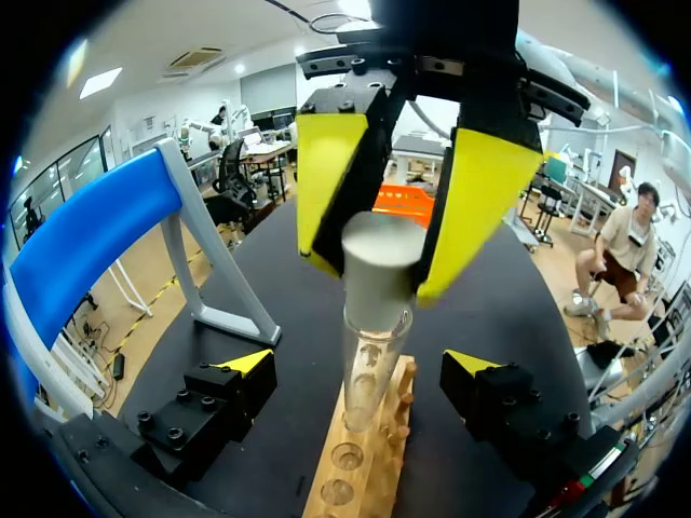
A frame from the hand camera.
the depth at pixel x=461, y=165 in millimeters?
Roughly 67 mm.

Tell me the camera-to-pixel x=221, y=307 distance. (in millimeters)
Roughly 333 mm.

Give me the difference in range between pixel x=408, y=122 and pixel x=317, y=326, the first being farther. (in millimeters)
Roughly 3714 mm.

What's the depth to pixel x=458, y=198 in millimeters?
Roughly 68 mm.

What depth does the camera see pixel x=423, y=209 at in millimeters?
Roughly 515 mm.

